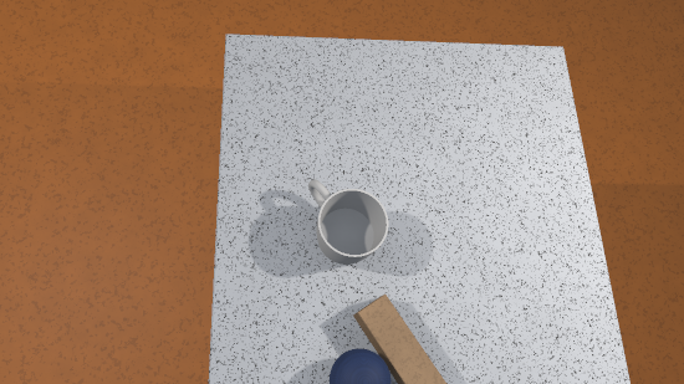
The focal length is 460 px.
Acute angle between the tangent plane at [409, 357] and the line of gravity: 90°
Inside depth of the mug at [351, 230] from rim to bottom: 5.9 centimetres
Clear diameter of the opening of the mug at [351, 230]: 7.5 centimetres
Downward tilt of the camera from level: 69°
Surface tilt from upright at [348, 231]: 90°
